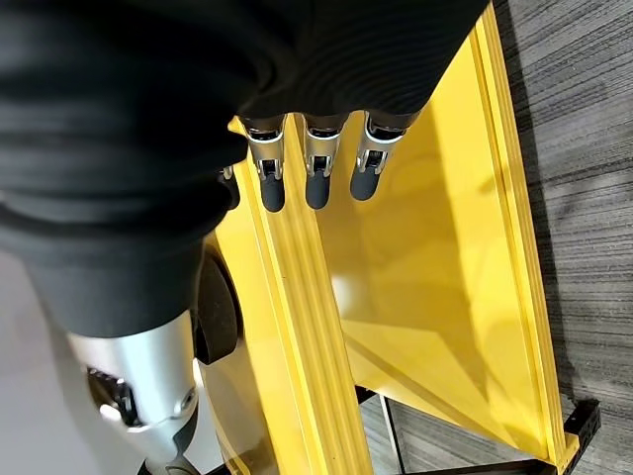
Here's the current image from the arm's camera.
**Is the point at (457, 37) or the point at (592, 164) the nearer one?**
the point at (457, 37)

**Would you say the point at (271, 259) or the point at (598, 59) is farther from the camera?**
the point at (598, 59)

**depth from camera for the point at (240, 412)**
roughly 14.1 in

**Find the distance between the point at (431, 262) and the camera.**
roughly 18.9 in

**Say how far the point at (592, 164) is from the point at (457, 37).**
roughly 21.5 in

